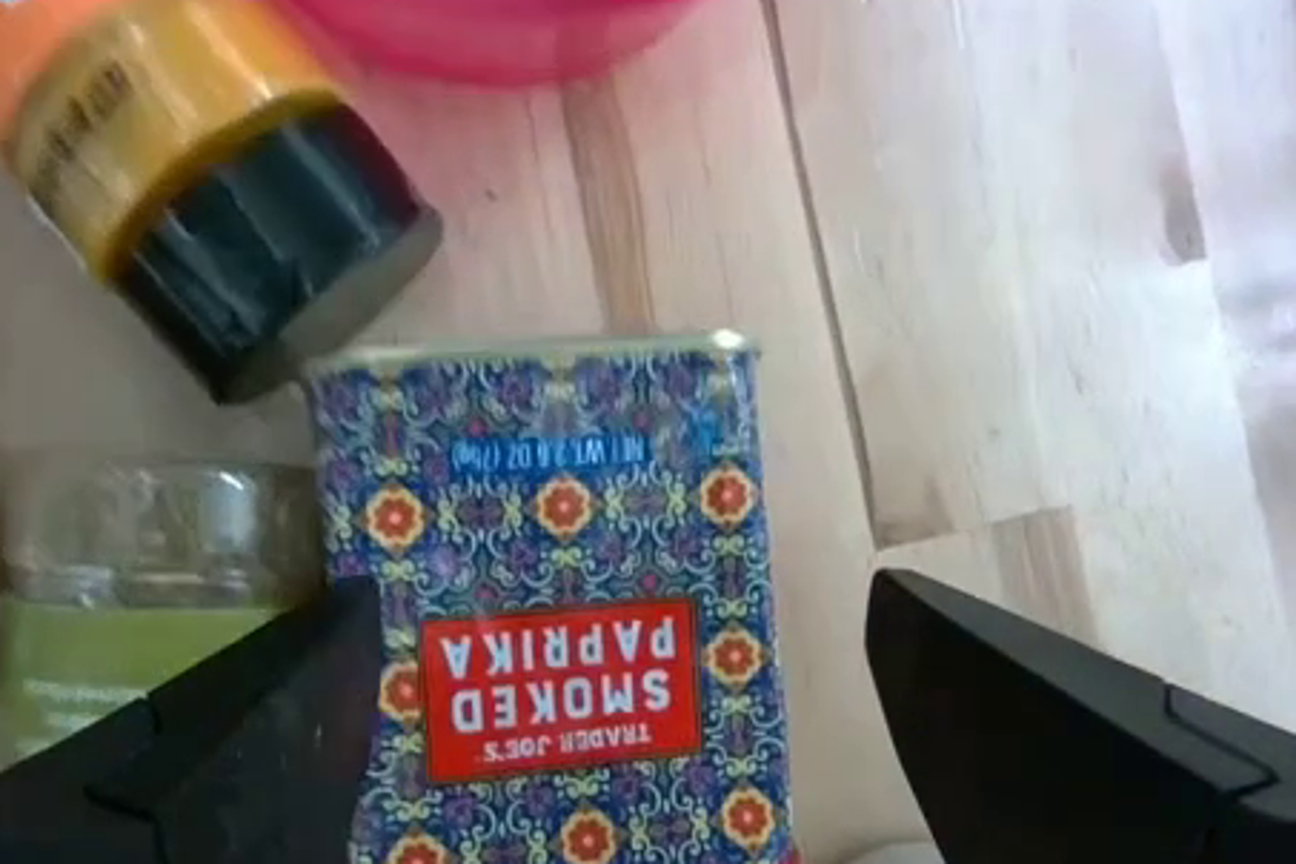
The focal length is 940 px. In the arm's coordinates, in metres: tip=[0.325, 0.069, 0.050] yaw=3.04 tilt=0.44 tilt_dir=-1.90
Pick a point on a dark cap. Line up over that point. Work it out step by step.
Dark cap: at (284, 244)
Spot straight below the gripper: (629, 613)
Offset right in the image ≈ -0.045 m
Offset up in the image ≈ 0.048 m
Image right, in the arm's axes = (cos(yaw), sin(yaw)) = (cos(3.04), sin(3.04)) = (-0.995, 0.101)
Image up, in the arm's axes = (-sin(yaw), cos(yaw)) = (-0.101, -0.995)
Move = offset right × image right + offset up × image up = -0.045 × (-0.995, 0.101) + 0.048 × (-0.101, -0.995) = (0.040, -0.052) m
Target = tip + move = (0.325, 0.069) + (0.040, -0.052) = (0.365, 0.017) m
Distance to move = √(0.040² + (-0.052)²) = 0.066 m
Lined up to begin with (within 0.02 m)? 0.066 ≥ 0.02, so no
